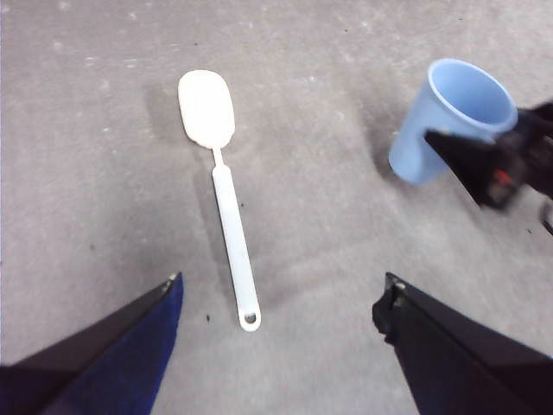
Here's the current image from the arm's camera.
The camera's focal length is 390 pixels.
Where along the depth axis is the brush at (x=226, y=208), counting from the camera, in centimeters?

38.5 cm

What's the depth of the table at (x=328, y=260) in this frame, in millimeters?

403 mm

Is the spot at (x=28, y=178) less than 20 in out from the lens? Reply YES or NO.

YES

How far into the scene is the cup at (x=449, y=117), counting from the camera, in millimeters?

345 mm

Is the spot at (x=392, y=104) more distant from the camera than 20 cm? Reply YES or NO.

YES

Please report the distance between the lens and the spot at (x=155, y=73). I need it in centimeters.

47.6 cm

